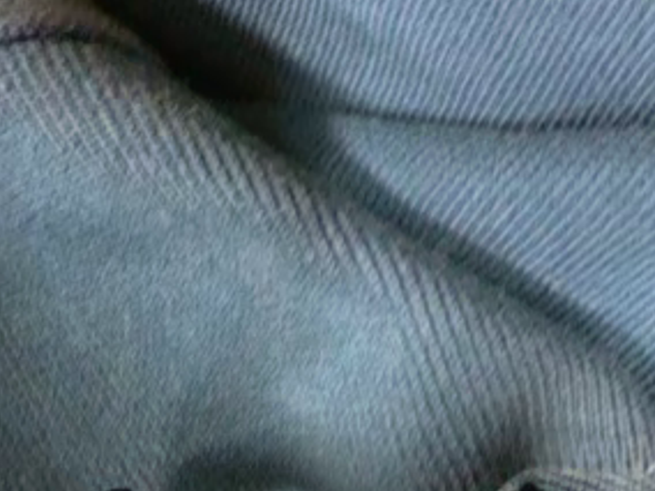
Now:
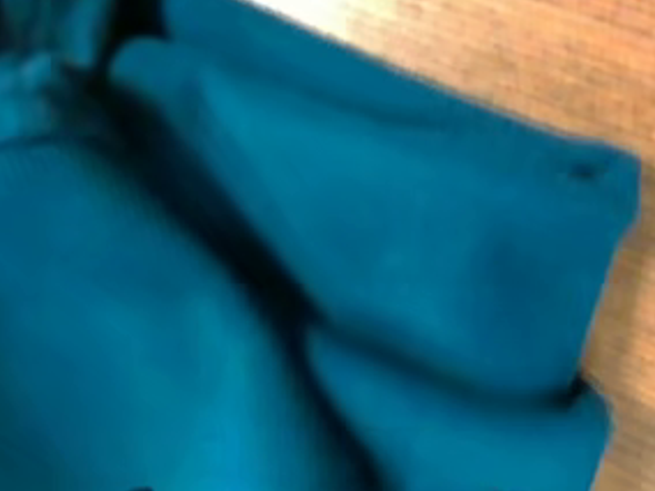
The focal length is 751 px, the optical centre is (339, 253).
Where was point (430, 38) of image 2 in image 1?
out of view
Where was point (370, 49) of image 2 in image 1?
out of view
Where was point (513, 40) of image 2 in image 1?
out of view
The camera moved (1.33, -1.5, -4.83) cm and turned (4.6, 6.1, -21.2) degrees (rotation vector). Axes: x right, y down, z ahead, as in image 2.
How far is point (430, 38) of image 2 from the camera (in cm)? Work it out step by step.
Same point in image 1: out of view, so can't triangulate
Depth: about 14.0 cm
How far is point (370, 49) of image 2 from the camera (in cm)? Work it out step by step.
Same point in image 1: out of view, so can't triangulate
Depth: about 14.5 cm
